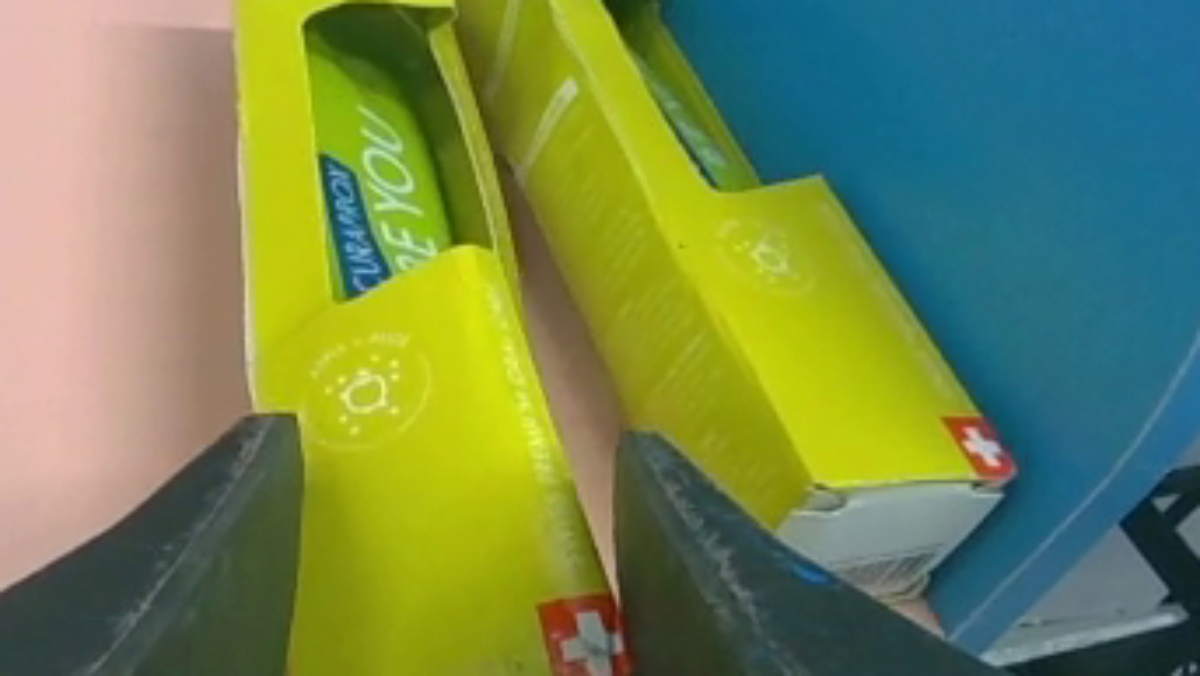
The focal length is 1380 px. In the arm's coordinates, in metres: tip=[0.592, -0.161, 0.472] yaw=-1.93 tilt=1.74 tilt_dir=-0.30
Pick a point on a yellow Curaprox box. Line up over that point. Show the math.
Yellow Curaprox box: pixel (753, 327)
Where the gripper would land: (453, 455)
Gap right in the picture ~ 0.046 m
Gap up in the picture ~ 0.043 m
Picture right, in the arm's axes = (cos(yaw), sin(yaw)) = (cos(-1.93), sin(-1.93)) = (-0.352, -0.936)
Picture up, in the arm's axes = (-sin(yaw), cos(yaw)) = (0.936, -0.352)
Move = gap right * picture right + gap up * picture up = 0.046 * (-0.352, -0.936) + 0.043 * (0.936, -0.352) = (0.024, -0.058) m
Goal = tip + move = (0.592, -0.161) + (0.024, -0.058) = (0.616, -0.219) m
Length of the move = sqrt(0.024**2 + (-0.058)**2) = 0.063 m
Lined up to begin with (within 0.02 m)? 0.063 >= 0.02, so no
